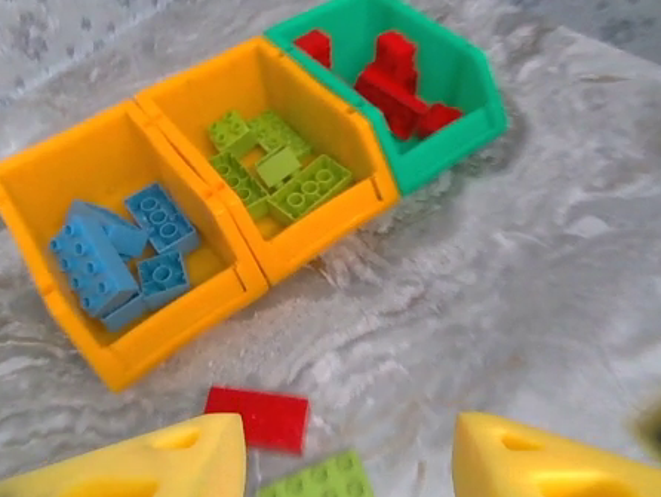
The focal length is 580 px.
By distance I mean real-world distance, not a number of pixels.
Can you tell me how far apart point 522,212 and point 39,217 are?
375 millimetres

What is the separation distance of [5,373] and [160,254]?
5.20 inches

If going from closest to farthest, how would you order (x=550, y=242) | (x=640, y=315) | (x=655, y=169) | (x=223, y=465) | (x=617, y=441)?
(x=223, y=465)
(x=617, y=441)
(x=640, y=315)
(x=550, y=242)
(x=655, y=169)

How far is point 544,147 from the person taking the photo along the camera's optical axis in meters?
0.50

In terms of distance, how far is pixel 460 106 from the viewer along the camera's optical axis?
0.50 metres

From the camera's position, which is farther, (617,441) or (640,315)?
(640,315)

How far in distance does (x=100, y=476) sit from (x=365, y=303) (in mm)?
358

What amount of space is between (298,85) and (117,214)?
173 millimetres

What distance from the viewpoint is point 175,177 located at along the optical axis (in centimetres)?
41.4

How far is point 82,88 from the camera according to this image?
0.57 metres

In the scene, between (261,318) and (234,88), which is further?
(234,88)

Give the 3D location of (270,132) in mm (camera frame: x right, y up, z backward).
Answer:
(-52, 101, -507)

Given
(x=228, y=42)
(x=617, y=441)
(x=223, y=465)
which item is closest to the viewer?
(x=223, y=465)

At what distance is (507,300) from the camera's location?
1.385 feet

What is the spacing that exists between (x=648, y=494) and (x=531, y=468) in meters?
0.01

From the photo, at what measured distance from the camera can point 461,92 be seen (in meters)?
0.49

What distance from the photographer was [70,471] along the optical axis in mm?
72

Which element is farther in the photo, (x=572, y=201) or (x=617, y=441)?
(x=572, y=201)

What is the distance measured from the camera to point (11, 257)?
0.46 meters

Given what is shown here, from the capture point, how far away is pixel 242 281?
15.44 inches

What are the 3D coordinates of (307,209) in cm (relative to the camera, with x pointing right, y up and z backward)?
(-1.7, 3.0, -44.2)

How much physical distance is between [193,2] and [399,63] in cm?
29.4

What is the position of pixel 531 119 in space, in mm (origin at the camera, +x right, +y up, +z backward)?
(184, 118, -524)
